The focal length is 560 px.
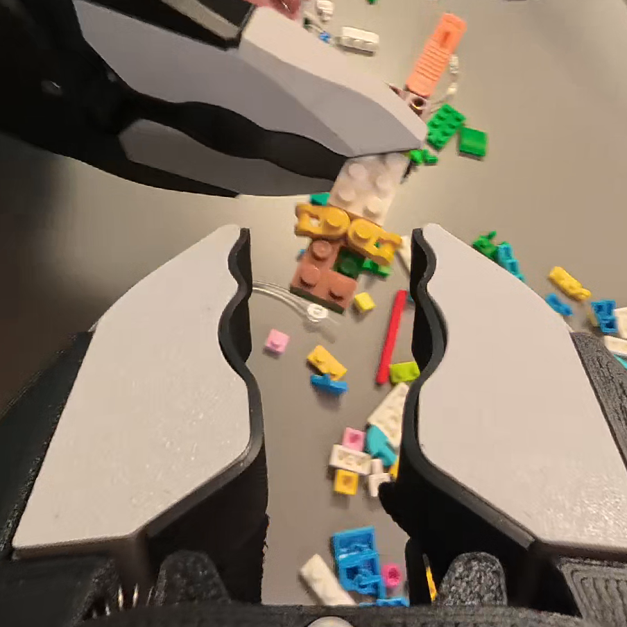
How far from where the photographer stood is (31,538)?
6.6 cm

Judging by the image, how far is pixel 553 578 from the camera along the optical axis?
63 mm

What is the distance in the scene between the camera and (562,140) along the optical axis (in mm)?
339

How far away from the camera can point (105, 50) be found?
0.137 meters

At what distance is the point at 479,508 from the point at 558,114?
35.0 cm

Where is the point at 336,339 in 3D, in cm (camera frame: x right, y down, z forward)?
(1.1, 1.0, 25.1)

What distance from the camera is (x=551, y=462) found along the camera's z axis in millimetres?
71

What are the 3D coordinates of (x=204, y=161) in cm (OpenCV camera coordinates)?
(-3.3, -4.8, 17.2)

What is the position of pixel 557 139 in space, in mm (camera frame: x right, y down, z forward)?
(155, -111, 338)

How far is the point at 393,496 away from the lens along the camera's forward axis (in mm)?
227

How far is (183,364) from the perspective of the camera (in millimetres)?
86

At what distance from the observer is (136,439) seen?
0.075 m

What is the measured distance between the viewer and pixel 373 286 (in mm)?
266
